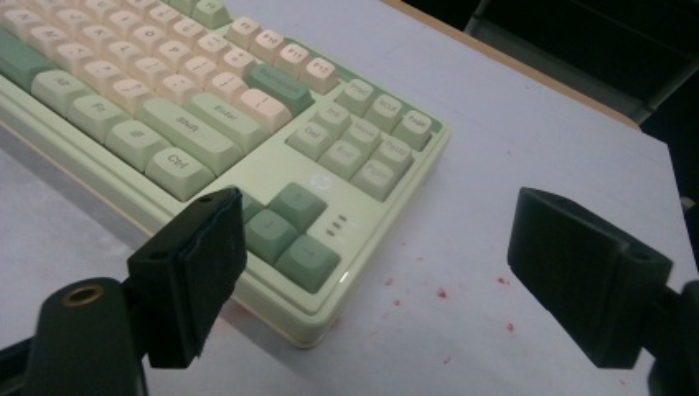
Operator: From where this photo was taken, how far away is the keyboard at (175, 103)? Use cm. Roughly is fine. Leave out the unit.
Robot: 18
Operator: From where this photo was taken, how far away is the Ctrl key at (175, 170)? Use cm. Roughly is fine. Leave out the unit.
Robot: 15
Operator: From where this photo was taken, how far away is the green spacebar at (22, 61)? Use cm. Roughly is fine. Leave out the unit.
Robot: 16
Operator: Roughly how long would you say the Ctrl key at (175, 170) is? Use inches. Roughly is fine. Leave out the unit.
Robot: 1
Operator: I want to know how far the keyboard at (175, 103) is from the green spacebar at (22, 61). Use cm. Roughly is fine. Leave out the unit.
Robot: 7
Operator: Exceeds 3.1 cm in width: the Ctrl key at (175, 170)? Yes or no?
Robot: No
